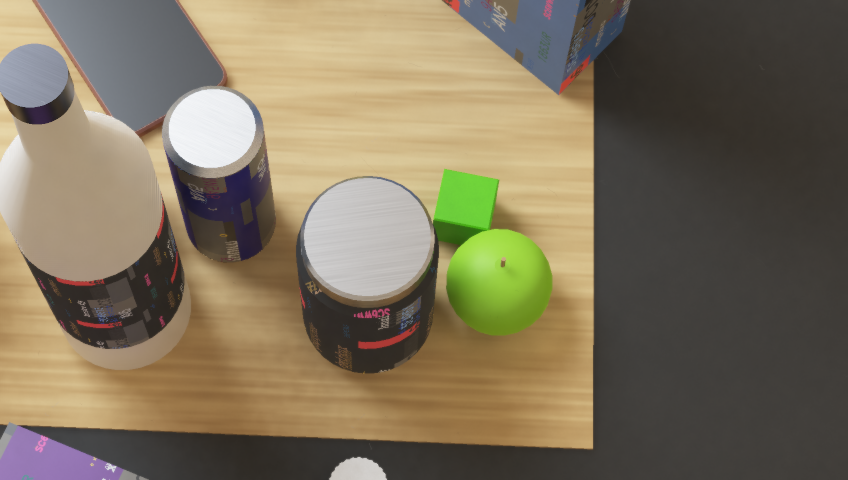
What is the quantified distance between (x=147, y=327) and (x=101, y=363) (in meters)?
0.060

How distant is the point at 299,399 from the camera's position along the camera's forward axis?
101.4 cm

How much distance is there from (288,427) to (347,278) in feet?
0.451

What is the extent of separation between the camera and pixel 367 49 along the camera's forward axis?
3.593 feet

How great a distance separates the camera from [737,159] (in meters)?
1.077

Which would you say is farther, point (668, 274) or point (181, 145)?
point (668, 274)

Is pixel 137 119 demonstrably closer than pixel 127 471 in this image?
No

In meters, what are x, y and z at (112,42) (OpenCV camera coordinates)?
(-0.189, -0.120, 1.083)

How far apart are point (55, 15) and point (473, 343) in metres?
0.327

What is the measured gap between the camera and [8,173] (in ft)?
2.730

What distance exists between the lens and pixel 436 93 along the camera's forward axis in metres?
1.086

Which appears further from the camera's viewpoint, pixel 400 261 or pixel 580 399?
pixel 580 399

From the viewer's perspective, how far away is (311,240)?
0.915 m

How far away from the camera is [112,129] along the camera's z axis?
0.837 metres

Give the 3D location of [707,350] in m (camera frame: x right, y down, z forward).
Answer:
(0.164, 0.064, 1.033)

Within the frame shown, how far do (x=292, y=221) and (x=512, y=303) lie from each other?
151mm

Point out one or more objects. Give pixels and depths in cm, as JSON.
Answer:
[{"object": "can", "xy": [220, 172], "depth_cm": 92.0}, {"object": "jar", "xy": [367, 274], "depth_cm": 90.9}]

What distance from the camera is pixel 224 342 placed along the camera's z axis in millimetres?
1025
